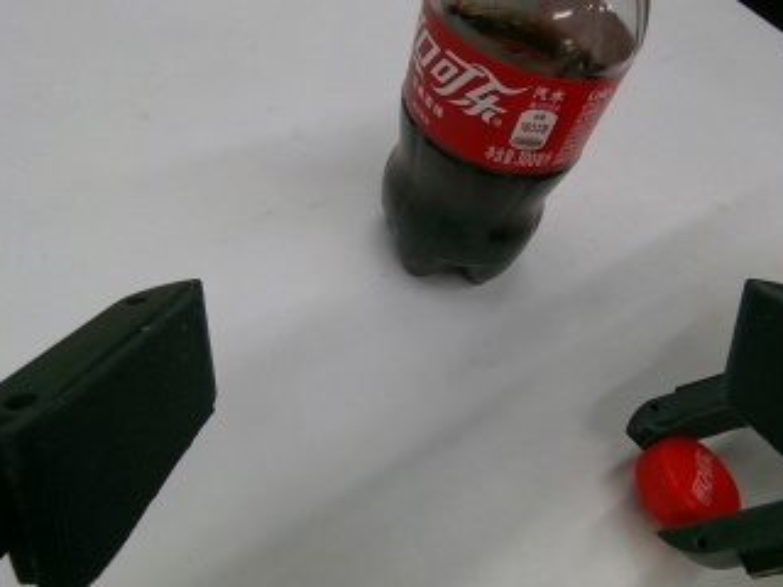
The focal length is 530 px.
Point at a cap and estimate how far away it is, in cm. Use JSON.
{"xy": [686, 483], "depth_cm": 15.9}
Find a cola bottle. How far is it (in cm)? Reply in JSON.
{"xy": [502, 121], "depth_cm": 14.9}
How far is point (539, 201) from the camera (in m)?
0.185
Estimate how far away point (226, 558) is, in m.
0.143
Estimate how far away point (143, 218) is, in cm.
19.5
